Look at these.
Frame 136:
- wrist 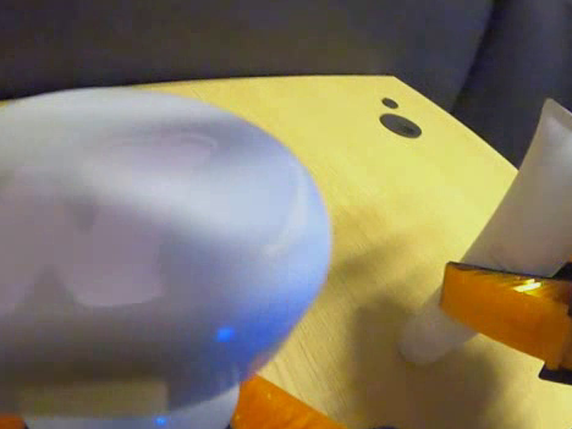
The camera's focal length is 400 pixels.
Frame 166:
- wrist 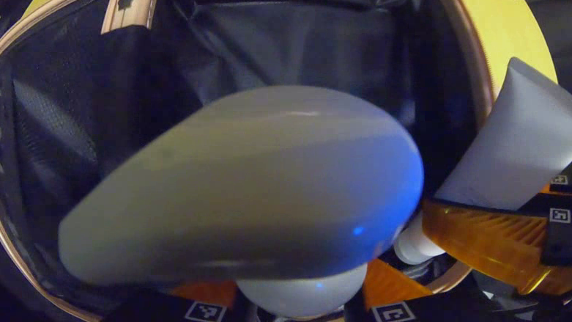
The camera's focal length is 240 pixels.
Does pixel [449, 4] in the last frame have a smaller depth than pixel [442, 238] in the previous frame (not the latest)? Yes.
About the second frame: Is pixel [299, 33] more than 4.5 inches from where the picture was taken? Yes.
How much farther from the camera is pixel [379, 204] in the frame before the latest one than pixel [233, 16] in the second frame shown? 7 inches.
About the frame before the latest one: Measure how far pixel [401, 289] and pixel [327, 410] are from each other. About 4 inches.
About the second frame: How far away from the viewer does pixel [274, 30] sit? About 6 inches.
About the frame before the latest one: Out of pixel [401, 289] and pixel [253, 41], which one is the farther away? Pixel [253, 41].
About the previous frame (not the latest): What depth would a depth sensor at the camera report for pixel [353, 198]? About 13 inches.
